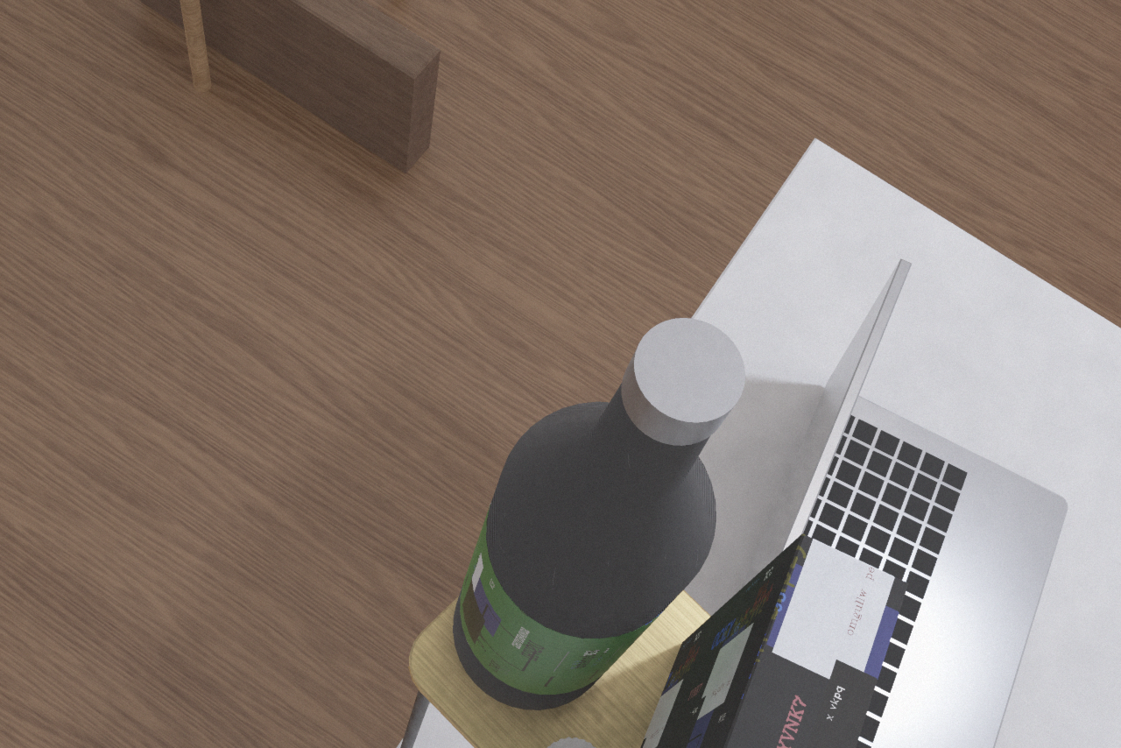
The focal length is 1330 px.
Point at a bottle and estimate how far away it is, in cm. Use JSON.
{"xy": [597, 523], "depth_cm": 40.9}
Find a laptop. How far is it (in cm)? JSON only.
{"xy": [928, 539], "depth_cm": 98.8}
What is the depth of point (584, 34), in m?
2.320
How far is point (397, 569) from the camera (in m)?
1.889
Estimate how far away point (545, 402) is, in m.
2.028
